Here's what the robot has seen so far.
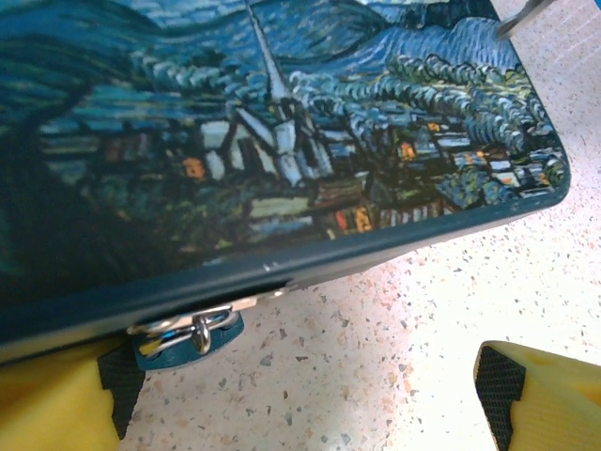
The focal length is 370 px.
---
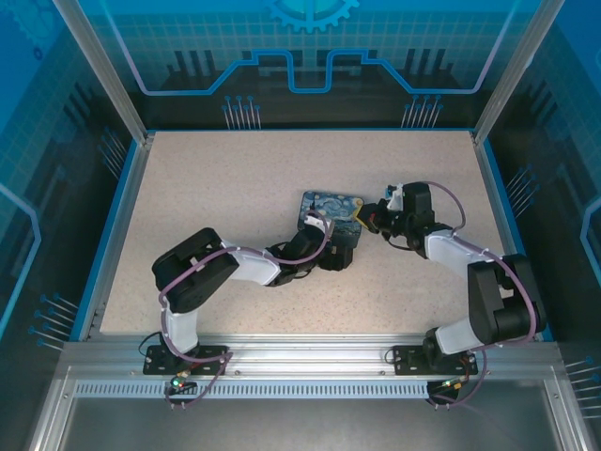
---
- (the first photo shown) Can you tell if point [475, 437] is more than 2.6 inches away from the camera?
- Yep.
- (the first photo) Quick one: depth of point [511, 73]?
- About 3.4 inches.
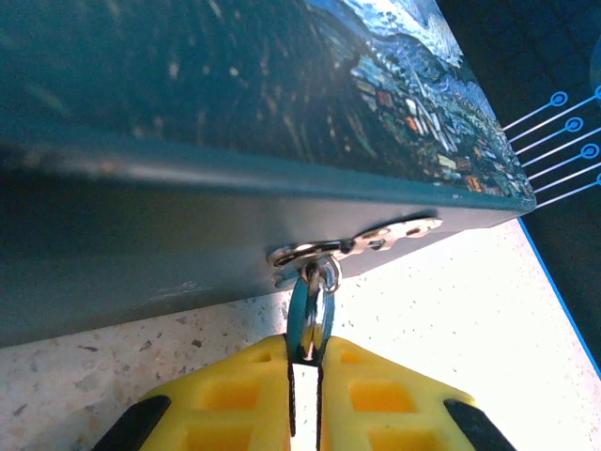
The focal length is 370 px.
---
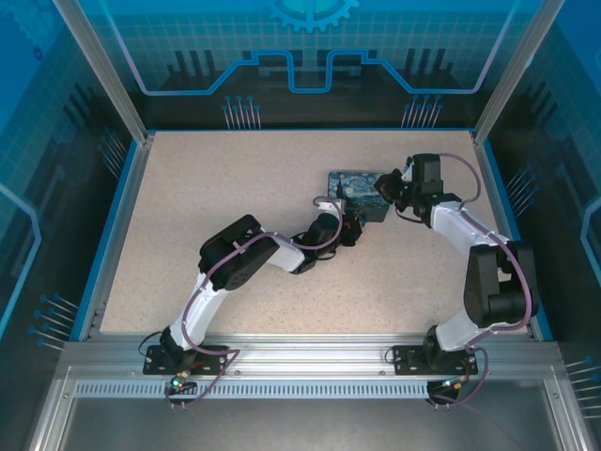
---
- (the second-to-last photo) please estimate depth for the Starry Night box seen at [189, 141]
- About 1.6 inches.
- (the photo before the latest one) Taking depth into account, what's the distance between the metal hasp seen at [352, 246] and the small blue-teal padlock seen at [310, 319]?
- About 0.8 inches.
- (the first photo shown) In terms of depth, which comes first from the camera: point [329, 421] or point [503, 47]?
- Point [503, 47].
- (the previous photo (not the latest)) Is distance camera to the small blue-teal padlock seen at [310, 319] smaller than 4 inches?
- Yep.
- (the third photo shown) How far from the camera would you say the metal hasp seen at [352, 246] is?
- About 3.0 inches.
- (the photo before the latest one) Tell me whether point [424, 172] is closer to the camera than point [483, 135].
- Yep.
